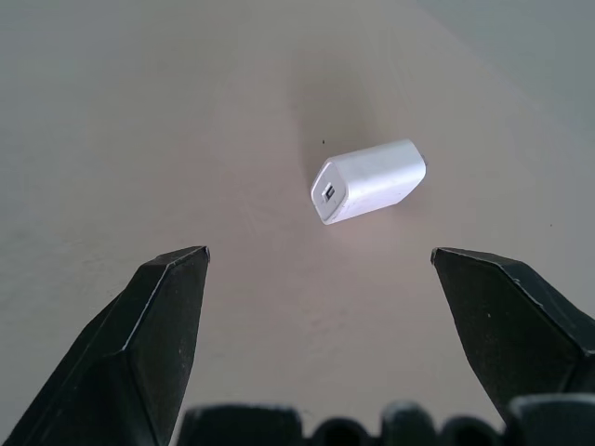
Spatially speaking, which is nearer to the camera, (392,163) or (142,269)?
(142,269)

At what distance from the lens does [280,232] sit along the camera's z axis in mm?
203

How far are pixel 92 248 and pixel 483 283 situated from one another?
16.2 cm

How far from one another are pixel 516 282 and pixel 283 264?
134 mm

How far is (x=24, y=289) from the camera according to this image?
15.5cm

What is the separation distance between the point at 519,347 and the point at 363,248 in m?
0.145

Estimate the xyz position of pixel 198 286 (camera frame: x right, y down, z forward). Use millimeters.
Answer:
(-24, 17, 95)

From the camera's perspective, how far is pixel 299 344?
175mm

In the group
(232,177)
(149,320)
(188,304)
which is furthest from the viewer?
(232,177)

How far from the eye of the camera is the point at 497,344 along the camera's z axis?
0.075 m

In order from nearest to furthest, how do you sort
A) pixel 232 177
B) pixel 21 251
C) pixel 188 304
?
pixel 188 304
pixel 21 251
pixel 232 177

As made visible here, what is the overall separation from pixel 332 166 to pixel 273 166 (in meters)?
0.049

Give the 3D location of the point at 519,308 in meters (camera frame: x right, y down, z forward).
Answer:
(0.043, 0.016, 0.069)

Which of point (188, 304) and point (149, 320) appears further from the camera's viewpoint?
point (188, 304)

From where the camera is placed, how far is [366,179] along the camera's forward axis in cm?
18.3

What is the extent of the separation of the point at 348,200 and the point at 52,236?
0.460 feet

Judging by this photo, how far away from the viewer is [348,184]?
17.9 cm

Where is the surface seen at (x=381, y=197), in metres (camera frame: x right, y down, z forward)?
(0.049, -0.014, 0.202)

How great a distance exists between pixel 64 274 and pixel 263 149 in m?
0.125

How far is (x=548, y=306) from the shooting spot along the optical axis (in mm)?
65

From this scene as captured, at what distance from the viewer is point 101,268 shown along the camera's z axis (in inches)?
6.56

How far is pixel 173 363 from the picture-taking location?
0.243 feet

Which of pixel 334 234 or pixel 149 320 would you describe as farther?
pixel 334 234
